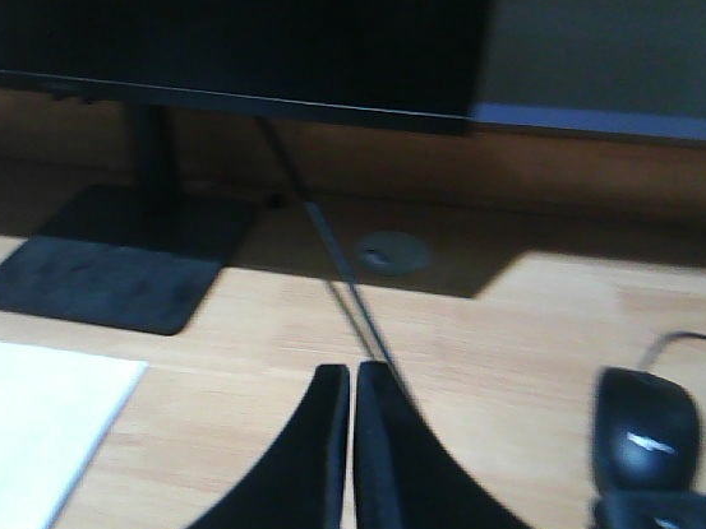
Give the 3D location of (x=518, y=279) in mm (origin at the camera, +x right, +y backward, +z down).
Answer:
(137, -524, 12)

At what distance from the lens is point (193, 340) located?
0.458 m

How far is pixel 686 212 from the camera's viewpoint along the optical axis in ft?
1.903

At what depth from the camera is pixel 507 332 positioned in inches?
18.65

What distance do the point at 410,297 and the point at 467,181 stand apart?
0.515ft

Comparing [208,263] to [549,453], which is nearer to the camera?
[549,453]

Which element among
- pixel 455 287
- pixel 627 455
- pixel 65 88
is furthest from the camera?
pixel 455 287

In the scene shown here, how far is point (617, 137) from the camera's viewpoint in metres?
0.553

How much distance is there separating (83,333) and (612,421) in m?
0.360

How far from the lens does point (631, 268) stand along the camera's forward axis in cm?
53.8

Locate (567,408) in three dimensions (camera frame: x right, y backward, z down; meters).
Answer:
(0.139, -0.416, 0.094)

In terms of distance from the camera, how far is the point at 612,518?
0.326 metres

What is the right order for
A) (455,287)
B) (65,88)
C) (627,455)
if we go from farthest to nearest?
(455,287)
(65,88)
(627,455)

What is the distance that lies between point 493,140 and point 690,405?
28.4cm

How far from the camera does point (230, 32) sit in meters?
0.376

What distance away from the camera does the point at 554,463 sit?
38.3 centimetres

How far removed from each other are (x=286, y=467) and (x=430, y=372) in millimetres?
371

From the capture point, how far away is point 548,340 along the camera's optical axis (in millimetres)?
467

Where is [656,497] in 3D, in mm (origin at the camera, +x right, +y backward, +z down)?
(156, -330, 120)

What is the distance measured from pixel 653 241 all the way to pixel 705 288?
6.7 centimetres

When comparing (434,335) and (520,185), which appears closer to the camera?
(434,335)

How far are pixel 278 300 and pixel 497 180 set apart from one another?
0.795 ft

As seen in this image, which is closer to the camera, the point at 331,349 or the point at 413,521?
the point at 413,521
